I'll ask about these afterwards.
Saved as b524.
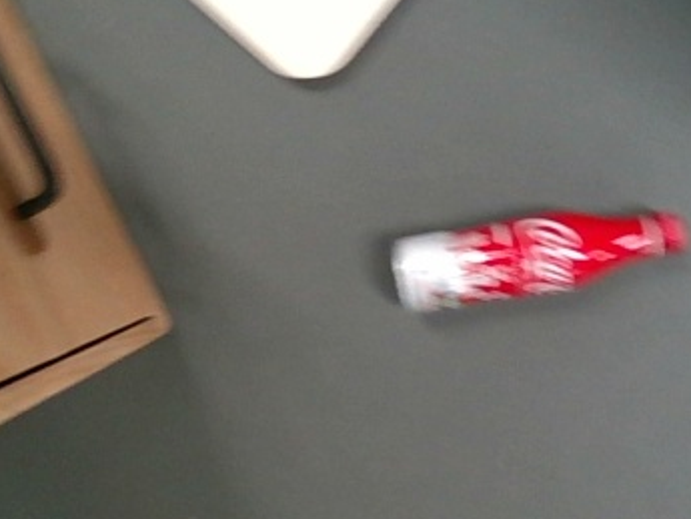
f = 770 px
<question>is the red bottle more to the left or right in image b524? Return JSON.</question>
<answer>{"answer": "right"}</answer>
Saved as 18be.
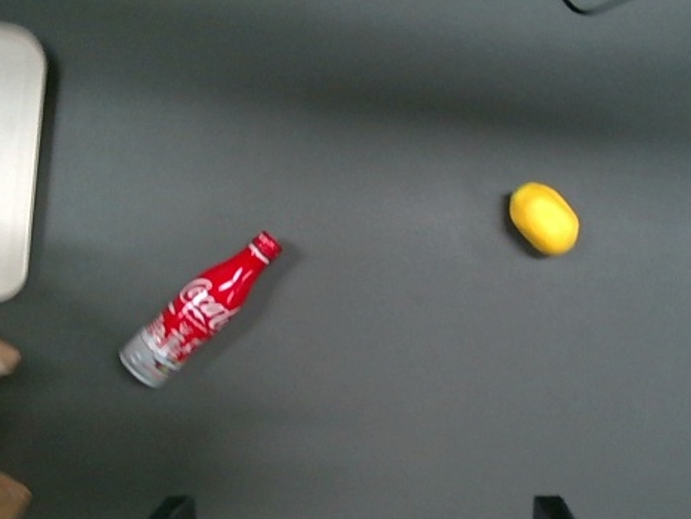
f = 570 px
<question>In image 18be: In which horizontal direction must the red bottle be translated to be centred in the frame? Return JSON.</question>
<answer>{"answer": "right"}</answer>
